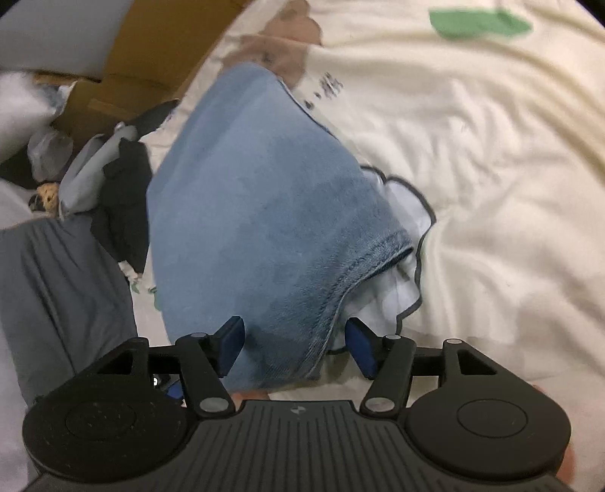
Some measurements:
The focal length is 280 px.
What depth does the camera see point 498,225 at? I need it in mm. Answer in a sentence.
From the lens, point 498,225 is about 114mm away.

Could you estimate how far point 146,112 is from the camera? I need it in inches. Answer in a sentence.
Seen from the camera, point 146,112 lies at a depth of 22.8in.

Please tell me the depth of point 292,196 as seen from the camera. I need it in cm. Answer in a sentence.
The range from the camera to point 292,196 is 17.7cm.

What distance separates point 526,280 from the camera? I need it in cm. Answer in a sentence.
Point 526,280 lies at roughly 10.1cm from the camera.

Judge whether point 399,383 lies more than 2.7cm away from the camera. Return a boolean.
true

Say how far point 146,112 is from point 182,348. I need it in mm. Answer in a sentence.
The estimated distance from point 182,348 to point 146,112 is 734mm.

